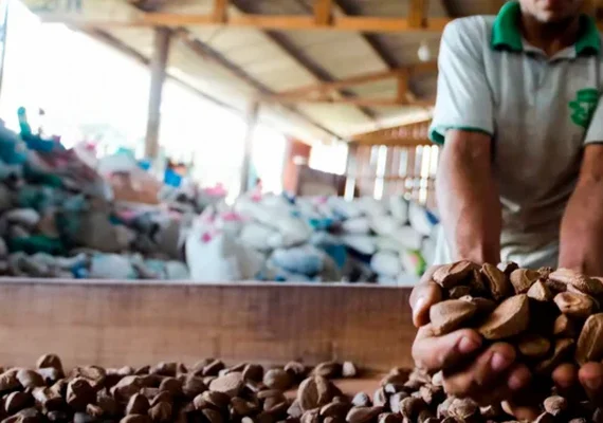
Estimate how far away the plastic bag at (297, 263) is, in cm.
315.4
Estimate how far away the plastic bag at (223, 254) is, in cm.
289.1
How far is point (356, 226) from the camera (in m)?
3.62
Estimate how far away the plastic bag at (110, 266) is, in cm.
262.5
